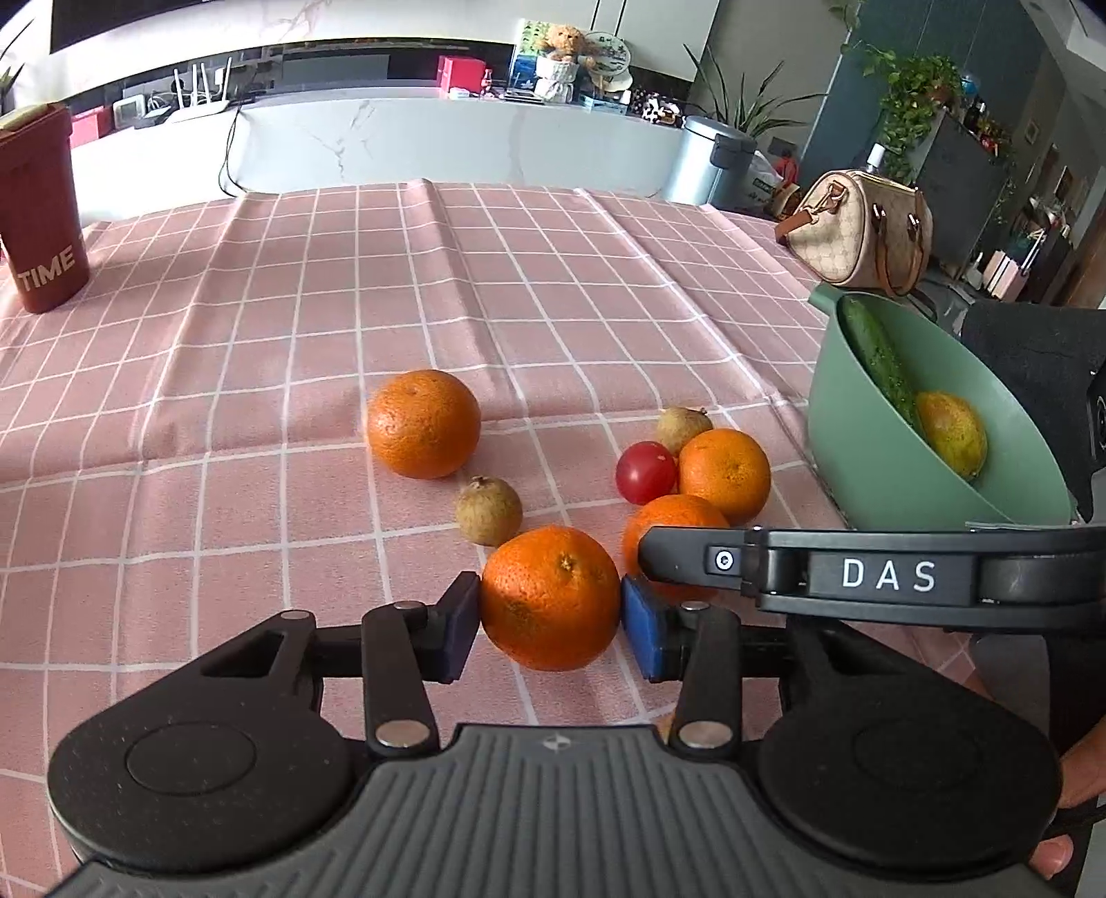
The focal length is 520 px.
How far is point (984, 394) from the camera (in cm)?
27.0
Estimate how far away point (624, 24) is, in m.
1.346
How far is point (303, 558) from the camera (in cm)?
17.5
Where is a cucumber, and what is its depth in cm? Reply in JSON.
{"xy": [865, 335], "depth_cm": 23.9}
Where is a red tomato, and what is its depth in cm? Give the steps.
Position in the image: (647, 469)
Edge pixels: (616, 484), (674, 458)
Span in pixels = √((674 − 616)² + (484 − 458)²) = 64 px
Physical span ≈ 2.7 cm
Depth = focal length × physical span ÷ span in pixels = 520 × 2.7 ÷ 64 = 21.9 cm
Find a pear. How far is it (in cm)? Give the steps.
Position in the image: (489, 506)
Edge pixels: (485, 546), (492, 477)
Span in pixels = √((492 − 485)² + (546 − 477)²) = 69 px
Physical span ≈ 2.6 cm
Depth = focal length × physical span ÷ span in pixels = 520 × 2.6 ÷ 69 = 19.6 cm
